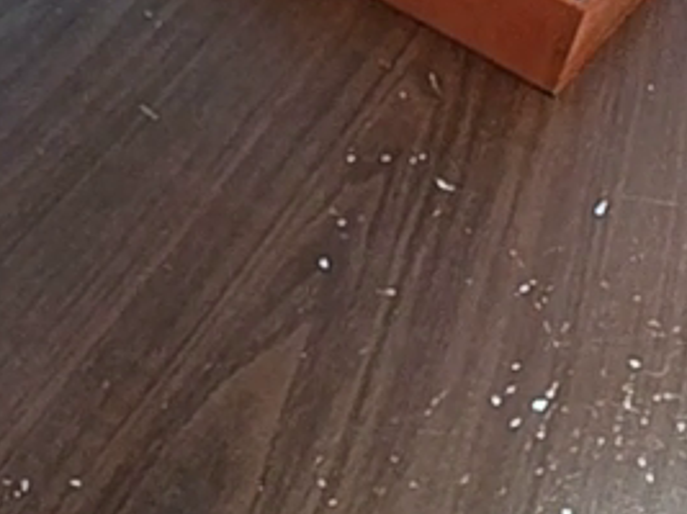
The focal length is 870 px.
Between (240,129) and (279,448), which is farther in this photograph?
(240,129)

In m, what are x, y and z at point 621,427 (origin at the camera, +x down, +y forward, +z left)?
(0.059, 0.285, -0.096)

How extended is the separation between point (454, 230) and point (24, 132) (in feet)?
0.57

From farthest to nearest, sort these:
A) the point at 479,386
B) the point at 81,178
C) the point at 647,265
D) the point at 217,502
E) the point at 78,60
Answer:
the point at 78,60 > the point at 647,265 > the point at 81,178 > the point at 479,386 > the point at 217,502

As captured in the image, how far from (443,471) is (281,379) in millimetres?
59

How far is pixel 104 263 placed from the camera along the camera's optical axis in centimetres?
29.2

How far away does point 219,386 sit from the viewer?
270 millimetres

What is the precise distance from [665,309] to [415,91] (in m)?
0.14

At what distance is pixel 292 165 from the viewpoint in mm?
338

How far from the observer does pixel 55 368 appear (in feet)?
0.86

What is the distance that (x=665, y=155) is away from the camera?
1.254 feet

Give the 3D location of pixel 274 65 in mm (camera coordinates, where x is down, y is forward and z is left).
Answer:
(-85, 375, 30)

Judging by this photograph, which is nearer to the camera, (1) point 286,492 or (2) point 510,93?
(1) point 286,492

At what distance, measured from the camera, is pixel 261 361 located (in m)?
0.28

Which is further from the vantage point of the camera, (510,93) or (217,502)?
(510,93)

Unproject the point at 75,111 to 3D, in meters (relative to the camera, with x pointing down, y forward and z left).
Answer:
(-0.059, 0.337, 0.109)

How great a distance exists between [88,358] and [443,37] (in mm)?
239

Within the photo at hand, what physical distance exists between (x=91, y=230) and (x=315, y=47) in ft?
0.48

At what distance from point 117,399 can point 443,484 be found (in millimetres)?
104

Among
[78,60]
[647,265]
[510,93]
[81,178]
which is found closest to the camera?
[81,178]

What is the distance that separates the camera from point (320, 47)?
1.276ft

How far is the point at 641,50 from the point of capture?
0.43 meters

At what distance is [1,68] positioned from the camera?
0.35m
